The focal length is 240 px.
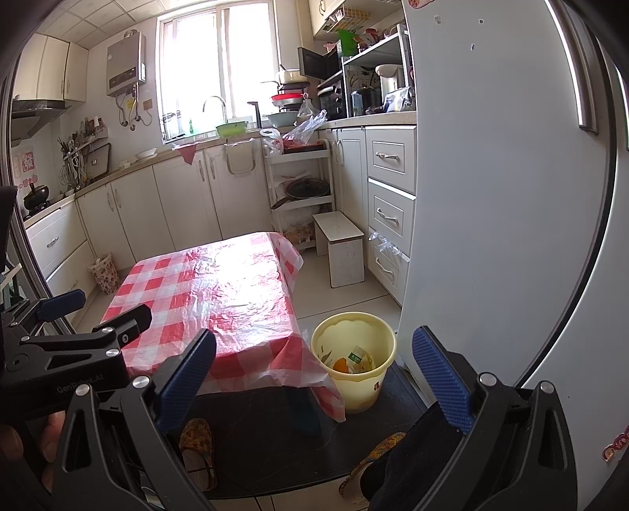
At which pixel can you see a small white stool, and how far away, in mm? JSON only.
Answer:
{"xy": [341, 247], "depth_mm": 1110}

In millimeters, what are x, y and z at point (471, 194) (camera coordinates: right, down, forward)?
(259, -115, 328)

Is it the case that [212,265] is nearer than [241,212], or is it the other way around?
[212,265]

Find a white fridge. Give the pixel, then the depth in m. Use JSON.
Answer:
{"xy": [492, 197], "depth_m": 0.287}

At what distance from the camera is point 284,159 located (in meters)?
1.23

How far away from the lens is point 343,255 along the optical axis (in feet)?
3.71

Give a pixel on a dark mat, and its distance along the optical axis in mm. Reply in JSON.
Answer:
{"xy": [267, 444], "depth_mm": 553}

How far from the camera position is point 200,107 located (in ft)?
5.16

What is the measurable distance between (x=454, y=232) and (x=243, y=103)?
2.00 meters

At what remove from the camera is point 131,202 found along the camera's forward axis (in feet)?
4.16

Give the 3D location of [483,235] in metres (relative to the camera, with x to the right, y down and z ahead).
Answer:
(0.276, -0.046, 0.325)

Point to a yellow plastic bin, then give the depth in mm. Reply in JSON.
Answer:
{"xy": [355, 377], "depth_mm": 484}

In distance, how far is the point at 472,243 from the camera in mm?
352

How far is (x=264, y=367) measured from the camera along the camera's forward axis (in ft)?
1.14

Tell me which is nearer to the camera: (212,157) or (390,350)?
(390,350)

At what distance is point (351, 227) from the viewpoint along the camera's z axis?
117.2 centimetres

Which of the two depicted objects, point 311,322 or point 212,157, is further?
point 212,157

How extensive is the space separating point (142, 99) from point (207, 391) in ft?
7.44

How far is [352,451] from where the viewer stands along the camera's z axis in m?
0.52

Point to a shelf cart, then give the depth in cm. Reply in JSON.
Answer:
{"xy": [297, 157], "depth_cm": 123.5}

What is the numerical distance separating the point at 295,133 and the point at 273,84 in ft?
2.74

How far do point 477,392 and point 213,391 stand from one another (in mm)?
404
